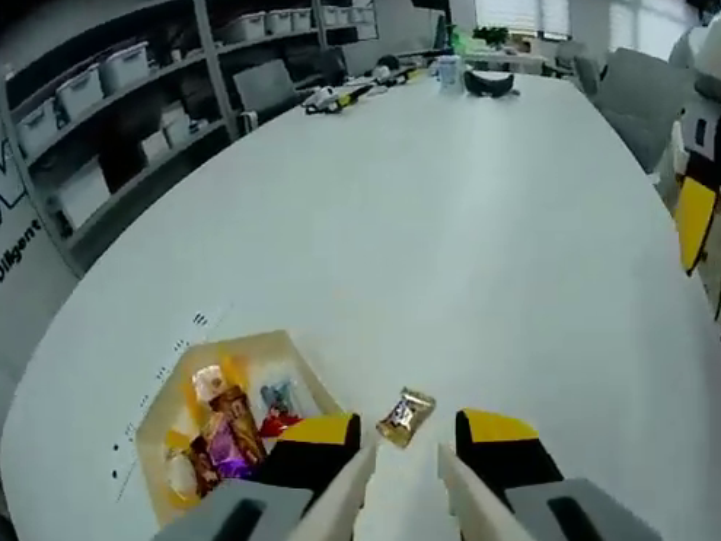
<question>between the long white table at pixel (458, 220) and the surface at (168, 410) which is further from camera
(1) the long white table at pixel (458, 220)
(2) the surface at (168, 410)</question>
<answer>(1) the long white table at pixel (458, 220)</answer>
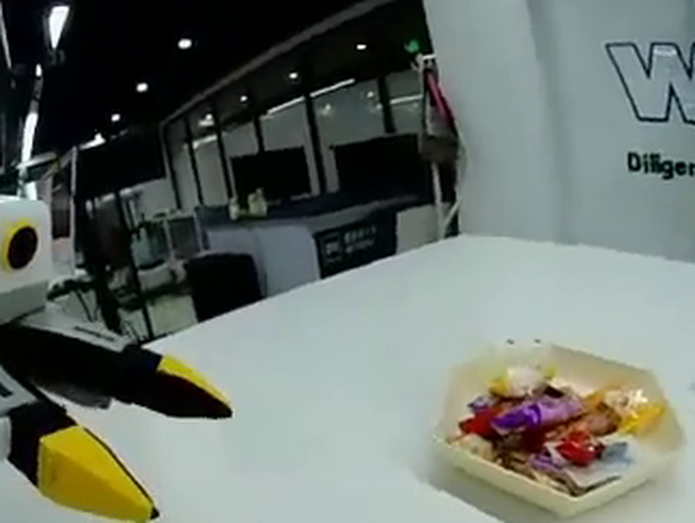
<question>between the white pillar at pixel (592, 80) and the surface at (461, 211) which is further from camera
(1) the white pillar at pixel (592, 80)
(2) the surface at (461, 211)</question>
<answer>(2) the surface at (461, 211)</answer>
